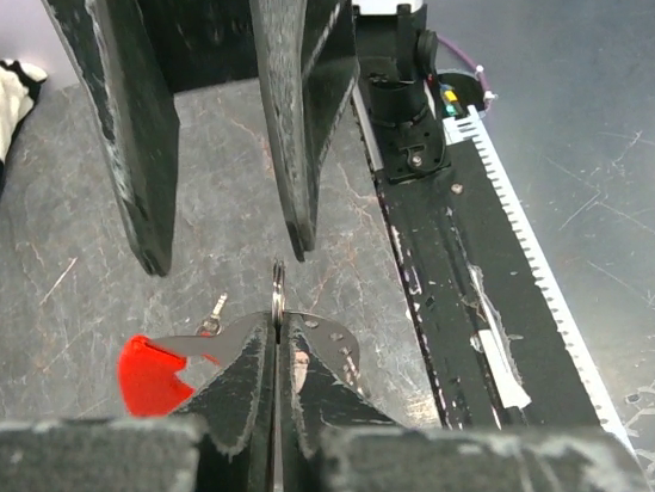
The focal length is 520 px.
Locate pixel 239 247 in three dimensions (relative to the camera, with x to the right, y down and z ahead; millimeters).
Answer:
(-99, 2, 569)

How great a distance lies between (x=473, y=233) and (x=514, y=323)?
3.90 inches

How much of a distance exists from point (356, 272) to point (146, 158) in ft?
1.353

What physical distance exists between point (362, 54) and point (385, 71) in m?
0.030

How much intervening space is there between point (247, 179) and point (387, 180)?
167mm

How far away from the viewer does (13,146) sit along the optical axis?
74.5 centimetres

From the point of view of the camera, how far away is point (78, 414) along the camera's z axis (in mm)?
496

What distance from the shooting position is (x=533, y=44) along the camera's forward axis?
64.3 centimetres

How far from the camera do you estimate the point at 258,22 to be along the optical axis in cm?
11.1

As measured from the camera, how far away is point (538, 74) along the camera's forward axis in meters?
0.616

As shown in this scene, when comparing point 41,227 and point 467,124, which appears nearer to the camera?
point 467,124

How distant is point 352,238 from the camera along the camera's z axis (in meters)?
0.547

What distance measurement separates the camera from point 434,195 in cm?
55.4

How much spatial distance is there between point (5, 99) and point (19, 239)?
0.739 feet

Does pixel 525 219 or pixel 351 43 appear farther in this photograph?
pixel 525 219

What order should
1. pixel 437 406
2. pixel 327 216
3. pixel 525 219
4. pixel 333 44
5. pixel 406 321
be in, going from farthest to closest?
pixel 327 216
pixel 525 219
pixel 406 321
pixel 437 406
pixel 333 44

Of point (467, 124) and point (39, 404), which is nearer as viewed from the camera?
point (39, 404)

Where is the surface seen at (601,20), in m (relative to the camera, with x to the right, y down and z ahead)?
(0.323, -0.266, 0.642)

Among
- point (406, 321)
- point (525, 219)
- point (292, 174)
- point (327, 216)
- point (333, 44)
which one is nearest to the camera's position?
point (292, 174)

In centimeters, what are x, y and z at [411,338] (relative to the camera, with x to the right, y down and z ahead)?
(7.5, 8.5, 47.8)

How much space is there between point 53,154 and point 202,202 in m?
0.277

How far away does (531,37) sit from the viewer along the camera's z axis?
650 millimetres

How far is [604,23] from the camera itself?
638 millimetres
